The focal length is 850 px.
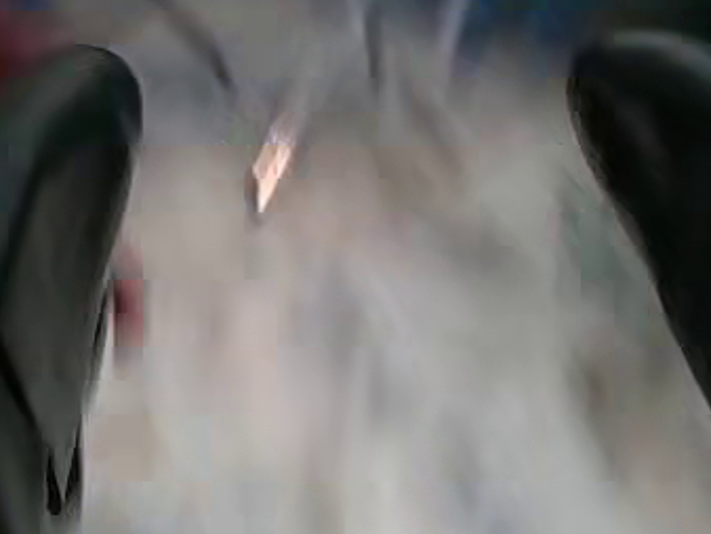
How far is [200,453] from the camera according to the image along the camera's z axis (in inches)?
39.36

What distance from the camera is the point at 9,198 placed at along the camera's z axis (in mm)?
70

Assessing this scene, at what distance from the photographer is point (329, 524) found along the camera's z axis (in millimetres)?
995

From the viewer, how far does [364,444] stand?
1076 millimetres

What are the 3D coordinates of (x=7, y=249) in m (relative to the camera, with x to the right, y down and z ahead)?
(-0.030, -0.002, 0.071)

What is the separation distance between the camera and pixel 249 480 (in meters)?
0.999

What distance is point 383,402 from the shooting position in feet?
3.687

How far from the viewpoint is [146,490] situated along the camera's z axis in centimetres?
95.3

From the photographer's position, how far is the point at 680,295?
8.9 centimetres

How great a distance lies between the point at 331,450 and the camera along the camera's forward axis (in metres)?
1.054

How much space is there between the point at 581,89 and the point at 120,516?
0.919 meters

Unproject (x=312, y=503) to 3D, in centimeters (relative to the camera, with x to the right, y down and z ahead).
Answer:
(-5.2, 26.6, 100.4)

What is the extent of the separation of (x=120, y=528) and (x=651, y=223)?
91.9 centimetres

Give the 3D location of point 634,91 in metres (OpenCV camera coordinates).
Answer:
(0.029, -0.019, 0.092)
